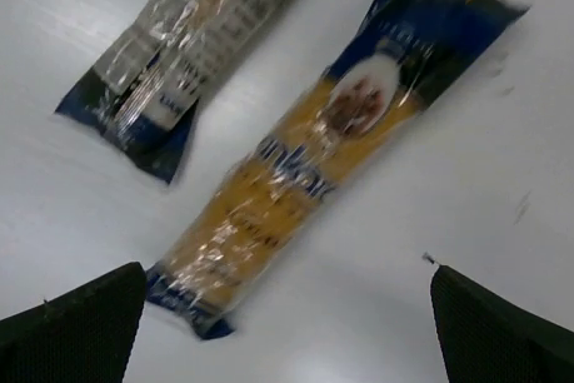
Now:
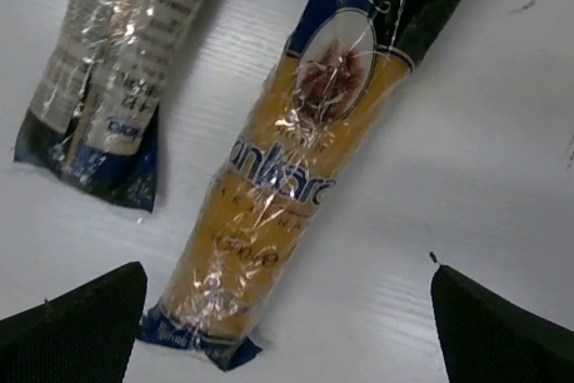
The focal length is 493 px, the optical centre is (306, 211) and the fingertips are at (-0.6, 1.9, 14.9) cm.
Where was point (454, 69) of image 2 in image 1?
[448, 123]
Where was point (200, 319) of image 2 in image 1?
[194, 284]
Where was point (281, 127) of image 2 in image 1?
[309, 132]
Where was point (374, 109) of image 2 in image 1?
[385, 136]
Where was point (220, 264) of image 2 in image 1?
[228, 237]
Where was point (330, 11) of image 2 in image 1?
[368, 53]
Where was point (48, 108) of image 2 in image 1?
[111, 71]
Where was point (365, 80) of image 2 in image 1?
[384, 111]
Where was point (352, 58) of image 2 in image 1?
[378, 91]
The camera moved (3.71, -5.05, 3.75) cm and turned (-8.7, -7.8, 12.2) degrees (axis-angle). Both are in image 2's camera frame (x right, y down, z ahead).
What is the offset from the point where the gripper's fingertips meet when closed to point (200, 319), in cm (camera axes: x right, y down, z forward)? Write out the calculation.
In image 1: (194, 284)
Lens distortion: small
Without the rotation = (194, 284) rotated by (8.7, 7.8, -12.2) degrees = (273, 223)
Parallax in y = 223 − 319 = -96 px
Pixels from centre = 223 − 211 = 12 px
Depth = (focal length × move down − pixels from centre × move ahead) ÷ parallax = (493 × (-5.05) − 12 × 3.75) ÷ (-96) = (-2489.65 − 45) ÷ (-96) = -2534.65 ÷ (-96) = 26.4 cm
Right of the camera = (x − centre x) × depth ÷ focal length = (200 − 306) × 26.4 ÷ 493 = -5.7 cm
Down from the camera = (y − centre y) × depth ÷ focal length = (319 − 211) × 26.4 ÷ 493 = 5.8 cm
From the fingertips = (right, down, depth) − fingertips = (-5.7, 5.8, 26.4) − (-0.6, 1.9, 14.9) = (-5.1, 3.9, 11.5) cm
If I closed now, would that point be between the fingertips? no
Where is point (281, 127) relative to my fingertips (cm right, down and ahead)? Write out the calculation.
In image 1: (309, 132)
Lens distortion: small
Without the rotation = (309, 132) rotated by (8.7, 7.8, -12.2) degrees = (352, 46)
Parallax in y = 46 − 127 = -81 px
Pixels from centre = 46 − 211 = -165 px
Depth = (focal length × move down − pixels from centre × move ahead) ÷ parallax = (493 × (-5.05) − (-165) × 3.75) ÷ (-81) = (-2489.65 − (-618.75)) ÷ (-81) = -1870.9 ÷ (-81) = 23.1 cm
Right of the camera = (x − centre x) × depth ÷ focal length = (281 − 306) × 23.1 ÷ 493 = -1.2 cm
Down from the camera = (y − centre y) × depth ÷ focal length = (127 − 211) × 23.1 ÷ 493 = -3.9 cm
From the fingertips = (right, down, depth) − fingertips = (-1.2, -3.9, 23.1) − (-0.6, 1.9, 14.9) = (-0.6, -5.8, 8.2) cm
If I closed now, would that point be between the fingertips? no
